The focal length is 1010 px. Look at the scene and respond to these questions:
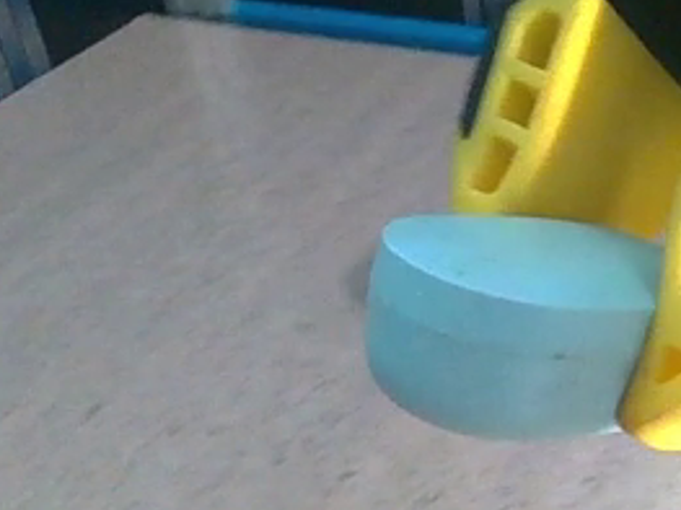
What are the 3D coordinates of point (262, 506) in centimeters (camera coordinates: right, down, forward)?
(-3.0, 10.1, 42.0)

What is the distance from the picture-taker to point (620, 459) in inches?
16.04

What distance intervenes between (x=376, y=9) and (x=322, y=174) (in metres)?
0.27

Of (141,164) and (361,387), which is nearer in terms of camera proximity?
(361,387)

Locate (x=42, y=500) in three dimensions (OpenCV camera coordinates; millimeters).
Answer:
(-120, 101, 442)

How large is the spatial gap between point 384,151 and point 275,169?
0.07 m

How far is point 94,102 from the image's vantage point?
2.463ft

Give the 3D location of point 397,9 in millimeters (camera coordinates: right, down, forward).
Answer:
(48, -203, 836)

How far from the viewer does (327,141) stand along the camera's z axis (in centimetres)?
66.2

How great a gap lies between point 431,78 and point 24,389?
0.35 meters

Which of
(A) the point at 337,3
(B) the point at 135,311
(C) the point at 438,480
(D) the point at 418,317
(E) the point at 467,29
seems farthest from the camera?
(A) the point at 337,3

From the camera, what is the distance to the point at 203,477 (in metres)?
0.44

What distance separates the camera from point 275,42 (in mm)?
802

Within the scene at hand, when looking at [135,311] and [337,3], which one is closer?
[135,311]

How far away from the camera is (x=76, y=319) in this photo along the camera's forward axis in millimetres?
542

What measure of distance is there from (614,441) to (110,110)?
1.511 feet

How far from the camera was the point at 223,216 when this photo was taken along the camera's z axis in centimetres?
60.4

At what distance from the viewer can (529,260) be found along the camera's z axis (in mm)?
147

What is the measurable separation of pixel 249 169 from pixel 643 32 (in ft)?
1.61

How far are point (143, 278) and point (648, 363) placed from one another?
0.45 m

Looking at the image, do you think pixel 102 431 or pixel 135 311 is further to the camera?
pixel 135 311

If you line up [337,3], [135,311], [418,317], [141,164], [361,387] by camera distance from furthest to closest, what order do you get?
[337,3] > [141,164] > [135,311] > [361,387] > [418,317]

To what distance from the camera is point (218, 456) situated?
1.464ft
